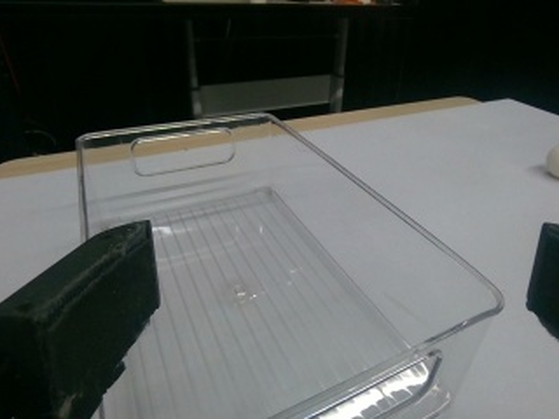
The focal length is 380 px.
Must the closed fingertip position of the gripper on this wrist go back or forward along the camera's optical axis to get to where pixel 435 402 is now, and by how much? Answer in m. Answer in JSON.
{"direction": "forward", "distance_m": 0.077}

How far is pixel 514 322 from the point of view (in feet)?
0.808

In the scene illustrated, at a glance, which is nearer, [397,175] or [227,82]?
[397,175]

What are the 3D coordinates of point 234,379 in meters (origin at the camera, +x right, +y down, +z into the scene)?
(-0.024, 0.094, 0.212)

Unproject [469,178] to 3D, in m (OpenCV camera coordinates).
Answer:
(0.216, -0.035, 0.416)

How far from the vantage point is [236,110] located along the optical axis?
6.151 feet

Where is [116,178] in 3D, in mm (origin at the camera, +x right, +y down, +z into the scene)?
(-137, -26, 330)

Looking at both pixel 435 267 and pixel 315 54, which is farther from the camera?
pixel 315 54

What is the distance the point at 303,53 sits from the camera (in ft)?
6.094

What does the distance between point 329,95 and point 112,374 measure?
2.074 metres

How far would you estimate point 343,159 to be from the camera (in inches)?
17.80

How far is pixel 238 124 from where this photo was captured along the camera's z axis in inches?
13.27

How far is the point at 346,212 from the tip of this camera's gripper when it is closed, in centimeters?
16.1

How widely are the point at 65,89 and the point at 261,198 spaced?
1331mm

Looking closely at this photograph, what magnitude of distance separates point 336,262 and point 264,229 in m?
0.071

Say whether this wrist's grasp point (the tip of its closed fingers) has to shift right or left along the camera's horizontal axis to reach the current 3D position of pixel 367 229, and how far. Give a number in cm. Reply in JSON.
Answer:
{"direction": "right", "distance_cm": 4.1}

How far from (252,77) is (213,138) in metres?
1.593

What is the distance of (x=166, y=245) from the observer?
0.312 m

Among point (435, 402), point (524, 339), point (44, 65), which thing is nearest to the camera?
point (435, 402)

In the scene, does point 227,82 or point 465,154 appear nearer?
point 465,154

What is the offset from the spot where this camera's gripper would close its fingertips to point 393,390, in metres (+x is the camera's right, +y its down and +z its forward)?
(0.032, 0.072, 0.050)

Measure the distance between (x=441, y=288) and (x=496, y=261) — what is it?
5.49 inches

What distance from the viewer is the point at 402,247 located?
218 millimetres

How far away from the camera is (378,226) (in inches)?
9.28

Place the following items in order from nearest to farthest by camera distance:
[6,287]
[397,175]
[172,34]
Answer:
[6,287] < [397,175] < [172,34]

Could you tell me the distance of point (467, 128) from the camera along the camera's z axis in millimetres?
544

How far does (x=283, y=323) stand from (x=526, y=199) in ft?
0.992
